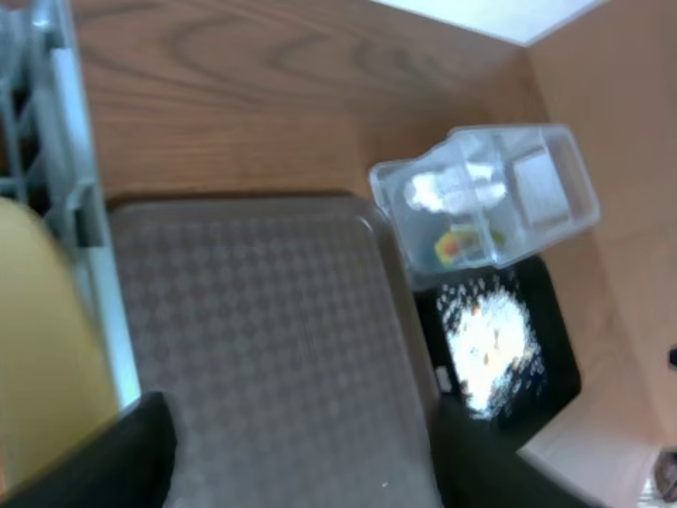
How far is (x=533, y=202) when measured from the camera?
688 millimetres

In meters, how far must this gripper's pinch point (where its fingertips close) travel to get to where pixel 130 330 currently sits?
0.224

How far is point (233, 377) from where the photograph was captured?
1.060ft

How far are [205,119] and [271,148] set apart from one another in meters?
0.066

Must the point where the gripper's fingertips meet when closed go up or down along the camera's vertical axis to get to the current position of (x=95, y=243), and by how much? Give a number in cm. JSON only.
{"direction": "up", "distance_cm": 3.8}

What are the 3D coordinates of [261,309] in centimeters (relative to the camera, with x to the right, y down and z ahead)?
(-6.1, 4.3, 35.4)

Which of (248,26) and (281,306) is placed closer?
(281,306)

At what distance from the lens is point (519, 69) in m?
0.893

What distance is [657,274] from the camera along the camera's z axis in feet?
2.883

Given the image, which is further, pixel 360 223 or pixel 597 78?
pixel 597 78

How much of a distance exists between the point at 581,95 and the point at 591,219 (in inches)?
15.92

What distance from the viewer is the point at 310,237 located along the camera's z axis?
0.409m

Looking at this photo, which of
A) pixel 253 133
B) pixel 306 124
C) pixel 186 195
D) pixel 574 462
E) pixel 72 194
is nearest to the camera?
pixel 72 194

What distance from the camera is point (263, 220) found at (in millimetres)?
376

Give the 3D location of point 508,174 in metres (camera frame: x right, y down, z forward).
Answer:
(0.250, -0.118, 0.700)

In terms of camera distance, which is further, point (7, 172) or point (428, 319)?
point (428, 319)

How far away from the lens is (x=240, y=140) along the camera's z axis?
0.389m

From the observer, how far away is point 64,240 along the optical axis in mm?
204

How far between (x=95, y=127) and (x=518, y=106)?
0.743 m

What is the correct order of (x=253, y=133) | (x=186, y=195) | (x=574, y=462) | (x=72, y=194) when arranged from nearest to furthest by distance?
(x=72, y=194) < (x=186, y=195) < (x=253, y=133) < (x=574, y=462)

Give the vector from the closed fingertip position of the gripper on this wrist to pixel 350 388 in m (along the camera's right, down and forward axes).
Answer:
(0.018, 0.082, 0.301)

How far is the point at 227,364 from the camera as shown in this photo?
0.322 meters

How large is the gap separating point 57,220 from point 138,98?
159 mm

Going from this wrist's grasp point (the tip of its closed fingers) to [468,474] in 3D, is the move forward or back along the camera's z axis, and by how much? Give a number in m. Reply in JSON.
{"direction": "back", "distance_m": 0.021}

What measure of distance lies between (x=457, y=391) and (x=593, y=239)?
0.595 metres

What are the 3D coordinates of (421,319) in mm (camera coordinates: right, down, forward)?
(80, 65, 460)

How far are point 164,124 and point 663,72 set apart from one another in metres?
0.872
